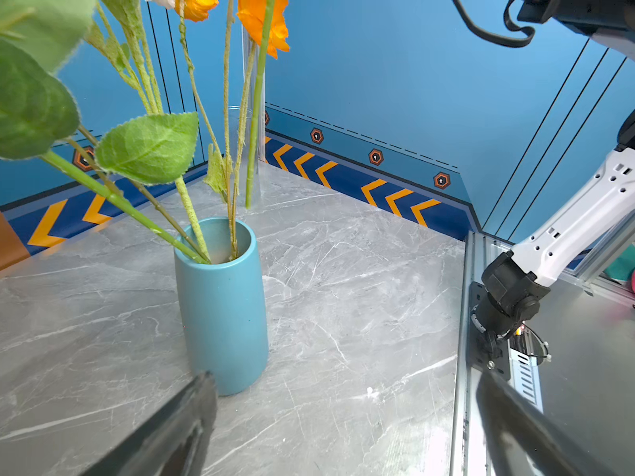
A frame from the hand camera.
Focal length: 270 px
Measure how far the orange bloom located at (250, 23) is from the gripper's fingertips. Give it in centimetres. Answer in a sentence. The separation between the fingertips and the orange bloom located at (250, 23) measures 25.2 centimetres.
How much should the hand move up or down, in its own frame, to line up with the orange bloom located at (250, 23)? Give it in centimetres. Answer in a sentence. For the arm to point straight at the orange bloom located at (250, 23), its up/down shift in the gripper's frame is 13.2 centimetres up.
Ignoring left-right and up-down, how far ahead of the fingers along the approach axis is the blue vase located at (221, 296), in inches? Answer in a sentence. The forward distance from the fingertips along the gripper's axis to the blue vase located at (221, 296) is 5.5 inches.
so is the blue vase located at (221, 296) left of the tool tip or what Yes.
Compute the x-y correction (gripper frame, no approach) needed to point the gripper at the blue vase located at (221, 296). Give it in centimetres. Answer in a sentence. The sideways and vertical offset from the gripper's axis to the blue vase located at (221, 296) is 11.6 centimetres left and 7.4 centimetres down.
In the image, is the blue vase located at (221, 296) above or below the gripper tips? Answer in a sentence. In the image, the blue vase located at (221, 296) is above the gripper tips.
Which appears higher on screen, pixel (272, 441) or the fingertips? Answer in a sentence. In the image, the fingertips appear higher than pixel (272, 441).
